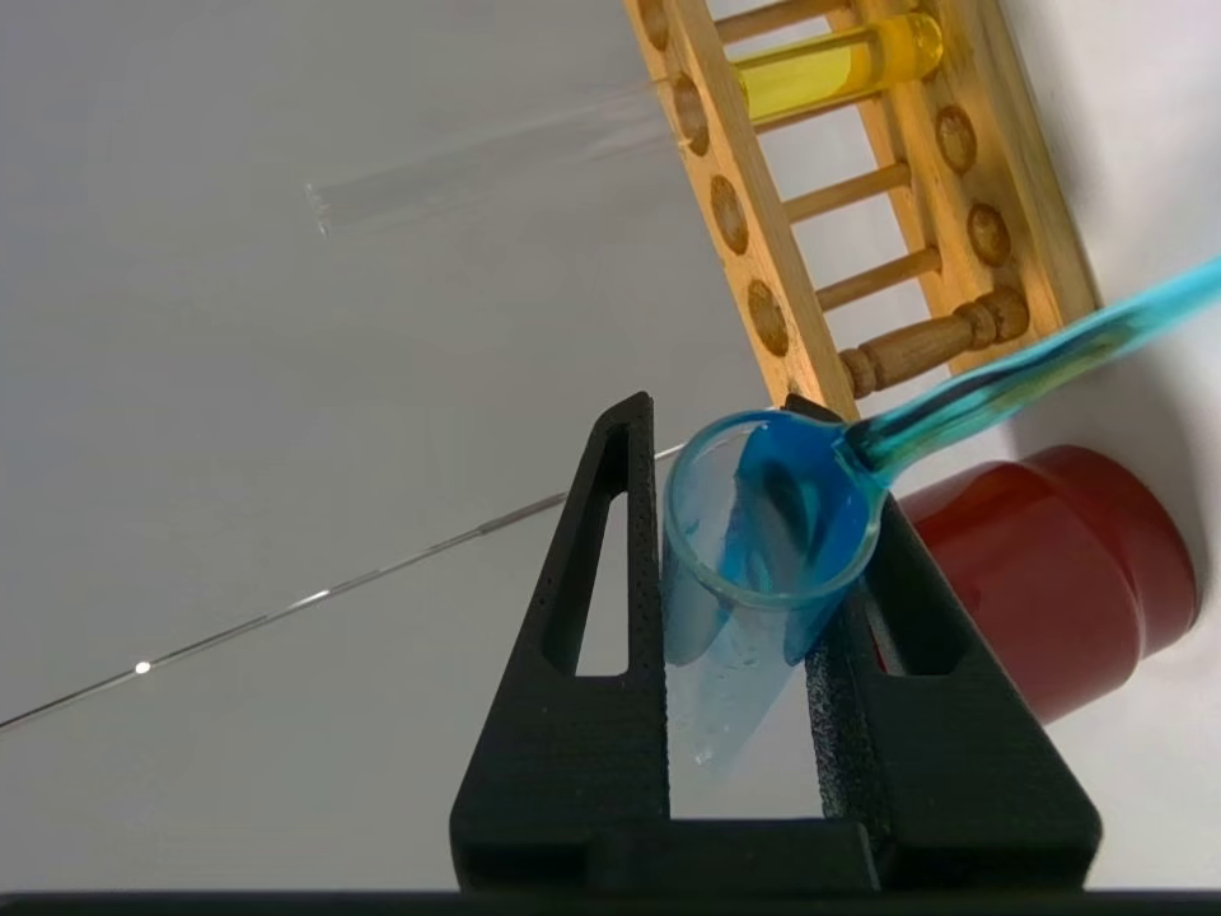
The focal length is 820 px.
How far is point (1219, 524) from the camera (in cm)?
21.6
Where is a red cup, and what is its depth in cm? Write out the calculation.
Position in the image: (1044, 529)
Edge pixels: (1003, 462), (1134, 667)
Size in the image = sqrt((1134 - 1003)**2 + (667 - 462)**2) = 243 px
Physical size ~ 6.8 cm
Distance = focal length * physical size / size in the image = 820 * 6.8 / 243 = 22.9 cm
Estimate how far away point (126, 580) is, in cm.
38.1
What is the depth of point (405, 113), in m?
0.396
